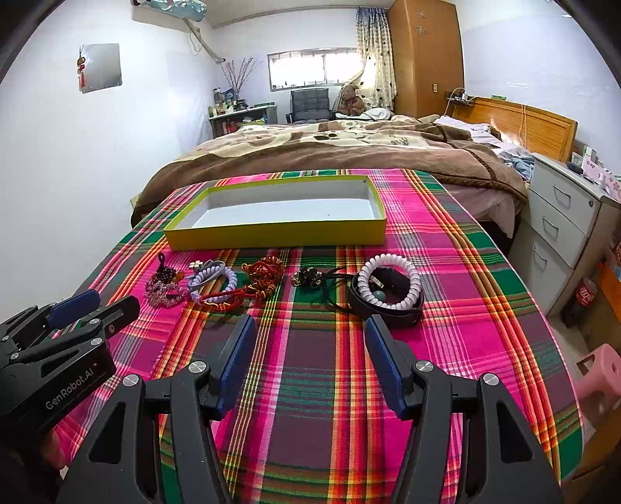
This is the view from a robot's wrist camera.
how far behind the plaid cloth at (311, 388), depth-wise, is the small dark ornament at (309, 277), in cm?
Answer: 7.6 centimetres.
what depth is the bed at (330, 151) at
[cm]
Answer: 87.3 centimetres.
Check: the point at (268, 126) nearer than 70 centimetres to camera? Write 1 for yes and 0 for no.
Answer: 0
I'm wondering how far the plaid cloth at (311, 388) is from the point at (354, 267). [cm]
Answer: 13.0 centimetres.
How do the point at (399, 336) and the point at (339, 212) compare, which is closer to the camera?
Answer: The point at (399, 336).
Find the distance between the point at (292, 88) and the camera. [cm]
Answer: 243.1 centimetres.
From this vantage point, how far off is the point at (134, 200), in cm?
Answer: 138.0 centimetres.
